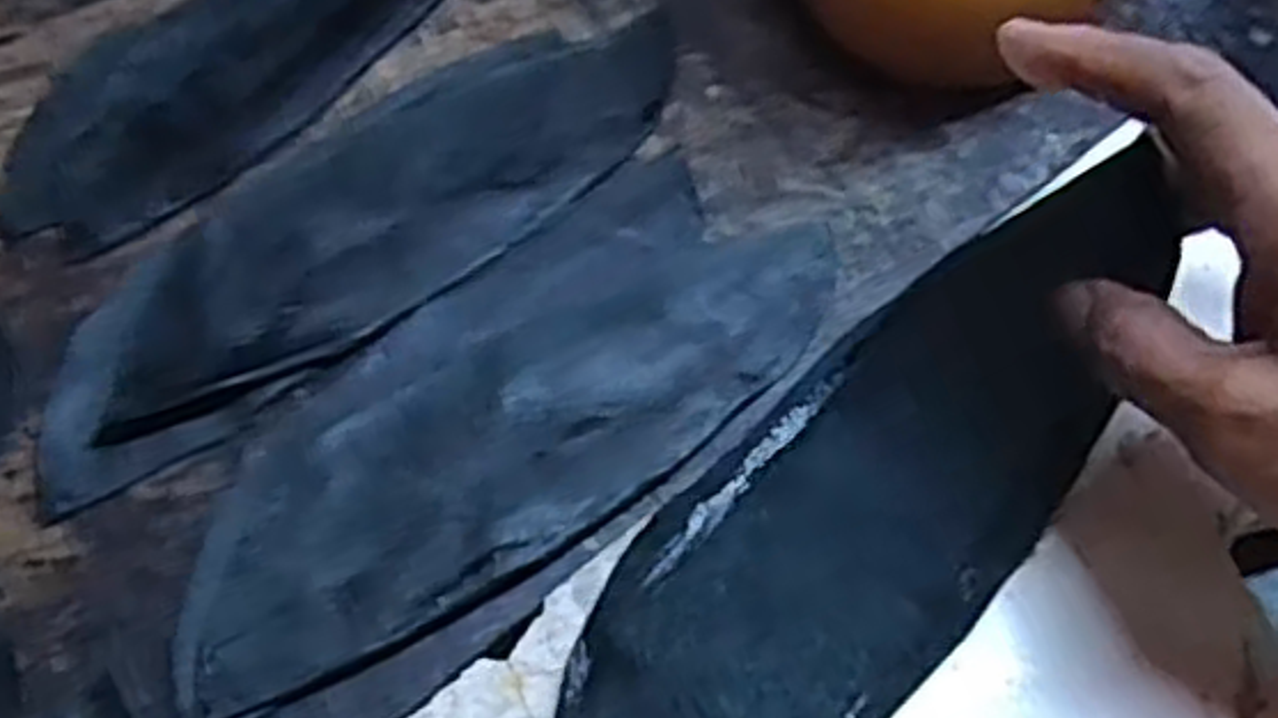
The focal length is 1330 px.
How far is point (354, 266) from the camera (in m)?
0.401
